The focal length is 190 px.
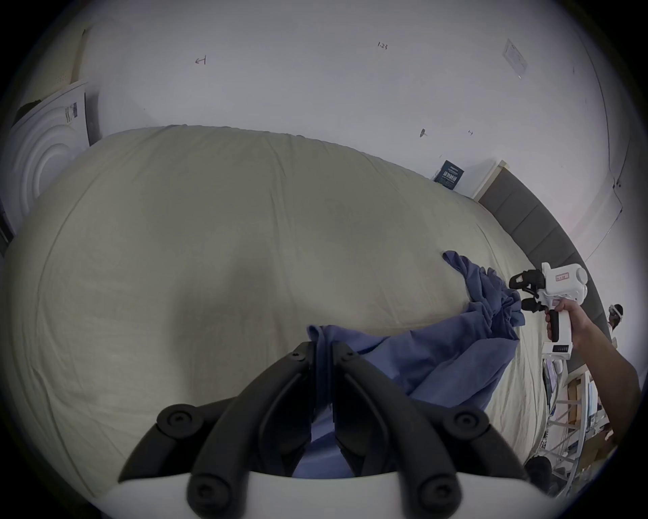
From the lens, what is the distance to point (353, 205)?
36.7 cm

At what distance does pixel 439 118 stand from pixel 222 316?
1053mm

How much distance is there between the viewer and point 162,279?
0.539ft

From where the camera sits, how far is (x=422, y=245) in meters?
0.356

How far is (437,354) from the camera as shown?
7.73 inches

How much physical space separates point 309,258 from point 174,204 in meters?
0.233

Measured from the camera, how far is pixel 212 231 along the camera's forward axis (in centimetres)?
22.7

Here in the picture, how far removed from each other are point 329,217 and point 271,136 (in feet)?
1.409

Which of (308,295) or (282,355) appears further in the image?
(308,295)

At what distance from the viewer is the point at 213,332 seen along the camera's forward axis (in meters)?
0.156

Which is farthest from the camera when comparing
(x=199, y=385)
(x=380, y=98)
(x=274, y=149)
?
(x=380, y=98)

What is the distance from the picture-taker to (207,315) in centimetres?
16.3

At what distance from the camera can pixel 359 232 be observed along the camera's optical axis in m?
0.316

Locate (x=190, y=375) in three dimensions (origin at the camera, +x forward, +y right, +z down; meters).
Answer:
(0.124, -0.120, 0.103)

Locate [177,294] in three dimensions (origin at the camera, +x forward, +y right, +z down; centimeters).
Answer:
(16.3, -15.6, 3.6)

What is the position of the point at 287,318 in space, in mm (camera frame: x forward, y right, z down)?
(190, -38, 60)

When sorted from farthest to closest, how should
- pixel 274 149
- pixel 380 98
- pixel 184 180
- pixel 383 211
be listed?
pixel 380 98, pixel 274 149, pixel 383 211, pixel 184 180

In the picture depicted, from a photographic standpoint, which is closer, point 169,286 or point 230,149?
point 169,286

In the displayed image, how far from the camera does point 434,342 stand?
0.204 m

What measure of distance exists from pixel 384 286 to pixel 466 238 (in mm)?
412

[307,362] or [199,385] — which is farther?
[199,385]

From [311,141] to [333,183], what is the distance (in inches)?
12.31

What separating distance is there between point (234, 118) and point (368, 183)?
597 mm
